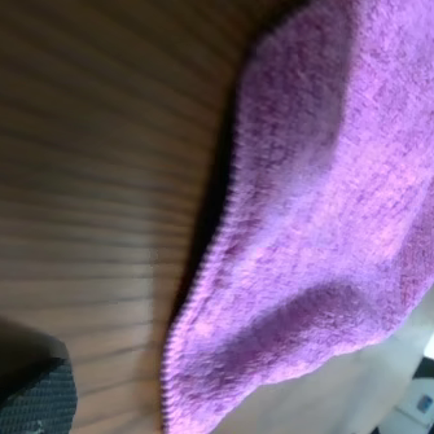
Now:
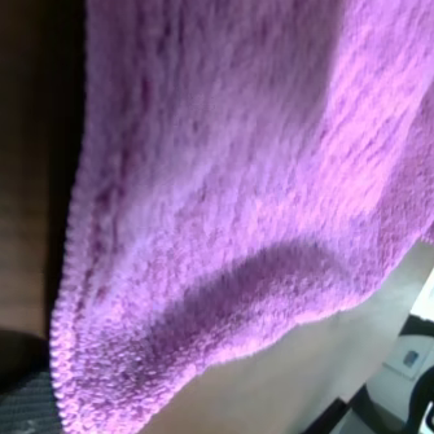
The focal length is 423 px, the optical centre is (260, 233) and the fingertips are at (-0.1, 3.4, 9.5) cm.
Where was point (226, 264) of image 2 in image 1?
[282, 300]
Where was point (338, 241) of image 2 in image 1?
[367, 284]
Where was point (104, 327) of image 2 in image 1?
[200, 340]
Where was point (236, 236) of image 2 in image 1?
[293, 278]
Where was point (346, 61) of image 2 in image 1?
[381, 150]
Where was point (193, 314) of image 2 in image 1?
[257, 337]
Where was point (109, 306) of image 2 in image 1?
[206, 325]
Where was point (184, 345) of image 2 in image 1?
[252, 359]
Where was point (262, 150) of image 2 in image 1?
[316, 214]
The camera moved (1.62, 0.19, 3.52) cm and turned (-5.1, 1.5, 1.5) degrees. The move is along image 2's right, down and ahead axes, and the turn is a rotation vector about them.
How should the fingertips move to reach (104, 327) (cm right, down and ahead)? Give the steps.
In image 1: (200, 340)
Lens distortion: small
Corrected for the turn = (200, 340) rotated by (5.1, -1.5, -1.5) degrees = (192, 303)
Parallax in x = 192 - 104 = 88 px
Pixels from centre = 192 - 260 = -68 px
Depth = (focal length × move right - pixels from centre × move ahead) / parallax = (423 × 1.62 - (-68) × 3.52) / 88 = (685.26 - (-239.36)) / 88 = 924.62 / 88 = 10.5 cm
Right of the camera = (x - centre x) × depth / focal length = (104 - 260) × 10.5 / 423 = -3.9 cm
Down from the camera = (y - centre y) × depth / focal length = (327 - 233) × 10.5 / 423 = 2.3 cm
From the fingertips = (right, down, depth) - fingertips = (-3.9, 2.3, 10.5) - (-0.1, 3.4, 9.5) = (-3.8, -1.1, 1.0) cm
Between the fingers? maybe
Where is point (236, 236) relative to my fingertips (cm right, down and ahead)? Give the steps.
In image 1: (293, 278)
Lens distortion: small
Corrected for the turn = (293, 278) rotated by (5.1, -1.5, -1.5) degrees = (282, 239)
Parallax in x = 282 - 236 = 46 px
Pixels from centre = 282 - 260 = 22 px
Depth = (focal length × move right - pixels from centre × move ahead) / parallax = (423 × 1.62 - 22 × 3.52) / 46 = (685.26 - 77.44) / 46 = 607.82 / 46 = 13.2 cm
Right of the camera = (x - centre x) × depth / focal length = (236 - 260) × 13.2 / 423 = -0.7 cm
Down from the camera = (y - centre y) × depth / focal length = (236 - 233) × 13.2 / 423 = 0.1 cm
From the fingertips = (right, down, depth) - fingertips = (-0.7, 0.1, 13.2) - (-0.1, 3.4, 9.5) = (-0.6, -3.3, 3.7) cm
Between the fingers? no
